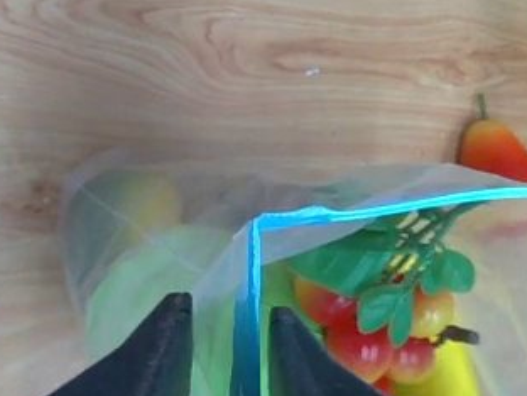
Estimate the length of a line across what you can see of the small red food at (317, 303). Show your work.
Physical span ≈ 2.3 cm
Edges: (295, 295), (354, 319)
Span in pixels = sqrt((354 - 295)^2 + (319 - 295)^2) = 64 px
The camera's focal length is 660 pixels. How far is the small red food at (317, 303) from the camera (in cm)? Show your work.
Depth = focal length * physical span / span in pixels = 660 * 2.3 / 64 = 23.7 cm
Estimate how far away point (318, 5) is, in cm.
40.6
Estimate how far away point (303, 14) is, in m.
0.402
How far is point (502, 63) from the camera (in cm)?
46.8
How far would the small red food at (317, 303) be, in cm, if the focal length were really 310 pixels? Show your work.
Depth = focal length * physical span / span in pixels = 310 * 2.3 / 64 = 11.1 cm
